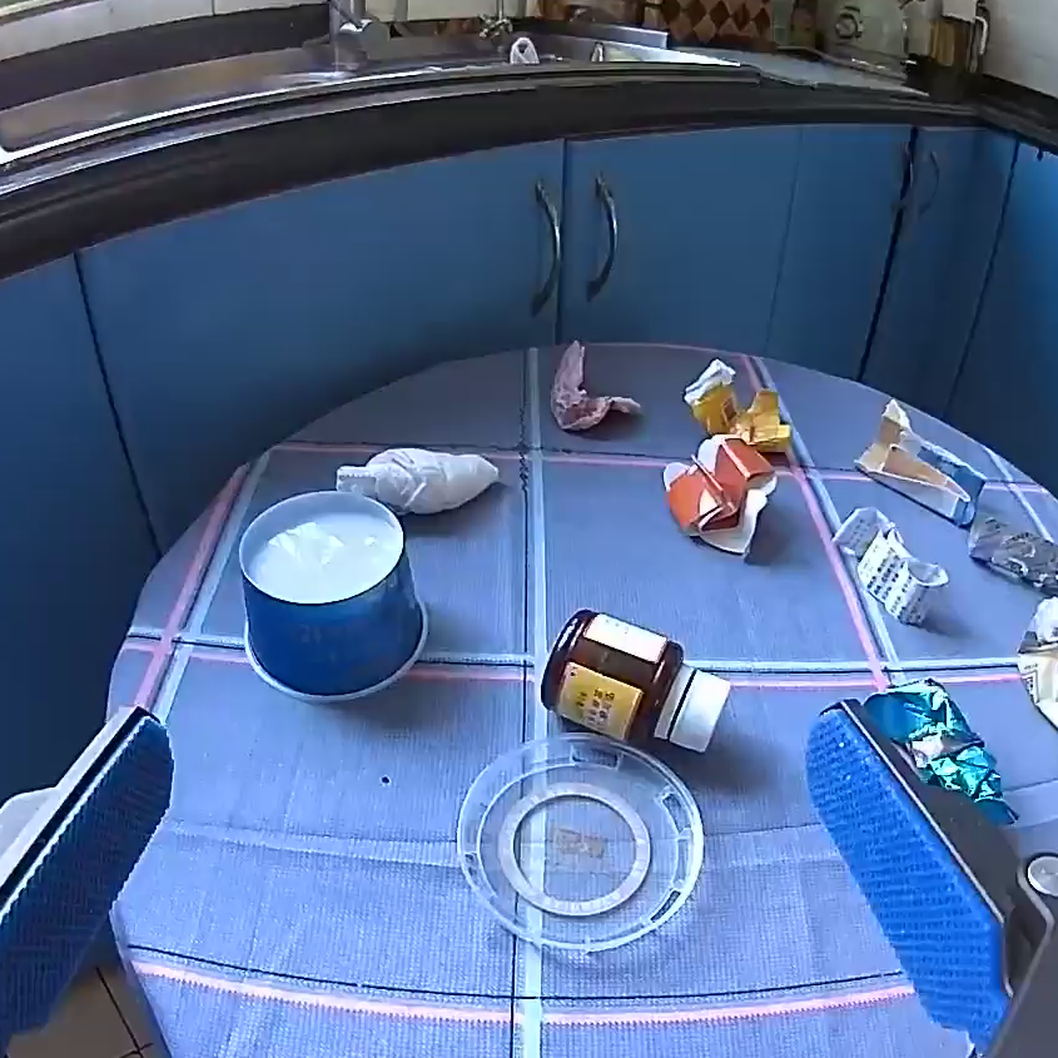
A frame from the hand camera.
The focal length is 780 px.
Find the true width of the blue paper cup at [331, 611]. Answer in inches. 2.9 inches.
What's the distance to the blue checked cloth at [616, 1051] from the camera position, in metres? 0.204 metres.
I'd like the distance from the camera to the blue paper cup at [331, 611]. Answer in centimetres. 29.6 centimetres.
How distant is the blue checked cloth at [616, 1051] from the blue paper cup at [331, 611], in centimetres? 19.4 centimetres.
